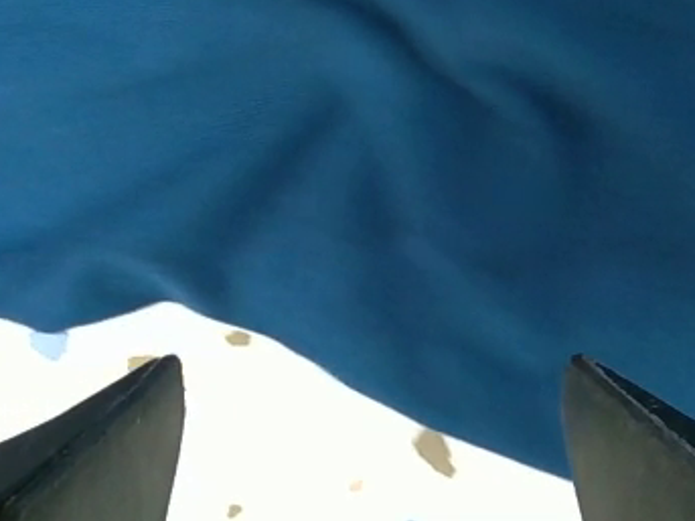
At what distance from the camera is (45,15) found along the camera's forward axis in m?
0.18

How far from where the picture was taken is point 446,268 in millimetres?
181

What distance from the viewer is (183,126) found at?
0.18 meters

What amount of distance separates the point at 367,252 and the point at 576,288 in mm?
47

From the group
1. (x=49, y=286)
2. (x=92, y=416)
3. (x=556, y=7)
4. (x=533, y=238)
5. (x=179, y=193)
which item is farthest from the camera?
(x=49, y=286)

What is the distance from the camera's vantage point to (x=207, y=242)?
197mm

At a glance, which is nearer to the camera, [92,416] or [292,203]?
[92,416]

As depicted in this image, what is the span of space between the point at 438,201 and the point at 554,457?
0.238ft

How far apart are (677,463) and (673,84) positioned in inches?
3.29

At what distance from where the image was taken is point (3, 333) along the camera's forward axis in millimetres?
236

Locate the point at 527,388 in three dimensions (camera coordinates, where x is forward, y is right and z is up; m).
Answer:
(0.188, 0.043, -0.031)

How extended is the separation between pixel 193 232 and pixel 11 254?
58 mm

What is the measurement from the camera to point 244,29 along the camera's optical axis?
6.62 inches

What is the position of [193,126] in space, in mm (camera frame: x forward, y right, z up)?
(184, -35, 30)

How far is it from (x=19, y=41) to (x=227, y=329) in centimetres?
8.5

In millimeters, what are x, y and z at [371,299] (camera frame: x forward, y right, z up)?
(188, 6, -9)

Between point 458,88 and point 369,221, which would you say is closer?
point 458,88

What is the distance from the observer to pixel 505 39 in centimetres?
15.3

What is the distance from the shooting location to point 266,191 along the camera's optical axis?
0.18 meters

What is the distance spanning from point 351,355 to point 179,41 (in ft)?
0.27

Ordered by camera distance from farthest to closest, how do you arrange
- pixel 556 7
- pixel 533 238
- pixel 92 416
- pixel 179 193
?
pixel 179 193, pixel 533 238, pixel 556 7, pixel 92 416

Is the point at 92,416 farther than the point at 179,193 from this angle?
No

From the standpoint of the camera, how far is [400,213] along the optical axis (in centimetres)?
17.8
